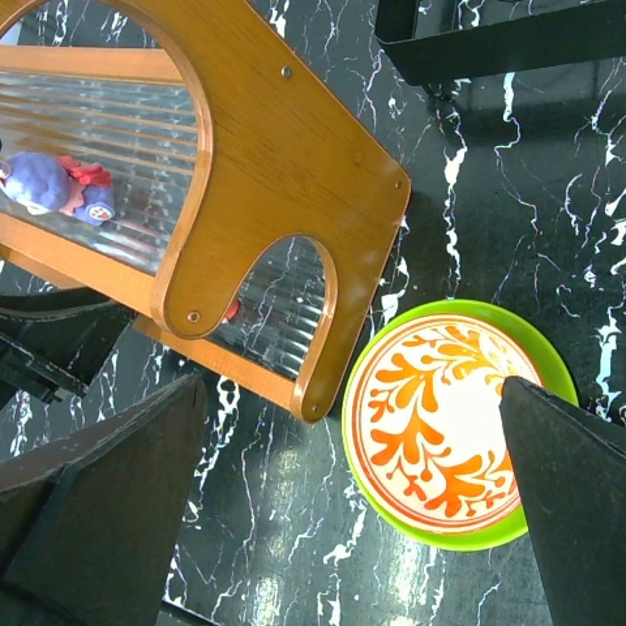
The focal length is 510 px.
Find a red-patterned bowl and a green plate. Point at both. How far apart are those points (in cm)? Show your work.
Red-patterned bowl: pixel (450, 424), depth ≈ 31.3 cm
Green plate: pixel (352, 458), depth ≈ 29.7 cm
Offset across the image ≈ 6.2 cm
Depth offset = 31.3 - 29.7 = 1.6 cm
Distance = sqrt(offset across the image^2 + depth offset^2) = sqrt(6.2^2 + 1.6^2) = 6.4 cm
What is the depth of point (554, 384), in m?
0.281
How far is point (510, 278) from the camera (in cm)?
33.0
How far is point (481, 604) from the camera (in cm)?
30.1
